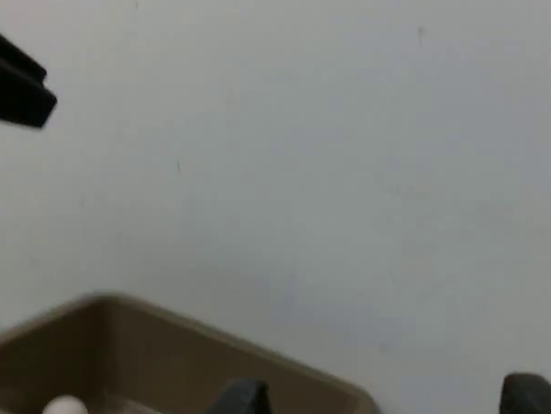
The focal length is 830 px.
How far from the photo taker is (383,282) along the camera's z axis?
2.318 feet

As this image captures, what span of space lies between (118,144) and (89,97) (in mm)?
51

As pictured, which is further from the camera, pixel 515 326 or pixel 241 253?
pixel 241 253

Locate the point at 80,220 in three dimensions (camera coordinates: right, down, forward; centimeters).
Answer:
(-19.1, 1.4, 84.4)

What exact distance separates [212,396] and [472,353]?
0.251 meters

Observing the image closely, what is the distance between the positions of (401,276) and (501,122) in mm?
158

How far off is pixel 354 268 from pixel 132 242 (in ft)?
0.756

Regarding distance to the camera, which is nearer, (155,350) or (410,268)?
(410,268)

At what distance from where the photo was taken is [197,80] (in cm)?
74.5

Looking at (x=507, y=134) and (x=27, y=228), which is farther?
(x=27, y=228)

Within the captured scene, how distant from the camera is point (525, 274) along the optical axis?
2.120 feet

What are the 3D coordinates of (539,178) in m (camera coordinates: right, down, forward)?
(0.203, -0.022, 0.624)

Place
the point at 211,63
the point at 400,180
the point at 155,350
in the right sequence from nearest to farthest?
the point at 400,180 < the point at 211,63 < the point at 155,350

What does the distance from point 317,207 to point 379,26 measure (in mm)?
163

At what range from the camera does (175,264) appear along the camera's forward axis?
804 millimetres

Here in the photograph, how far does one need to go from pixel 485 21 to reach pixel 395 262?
210 millimetres

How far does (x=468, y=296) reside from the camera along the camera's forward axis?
0.673 metres

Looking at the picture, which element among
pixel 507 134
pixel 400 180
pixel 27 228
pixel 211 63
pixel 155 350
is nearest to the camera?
pixel 507 134

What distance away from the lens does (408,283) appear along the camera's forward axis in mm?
696

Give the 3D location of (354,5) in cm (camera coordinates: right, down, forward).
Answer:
(6.3, -16.1, 66.3)

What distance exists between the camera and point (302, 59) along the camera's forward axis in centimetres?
69.5

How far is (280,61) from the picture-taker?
70.5 cm

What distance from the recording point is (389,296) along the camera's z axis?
0.707m
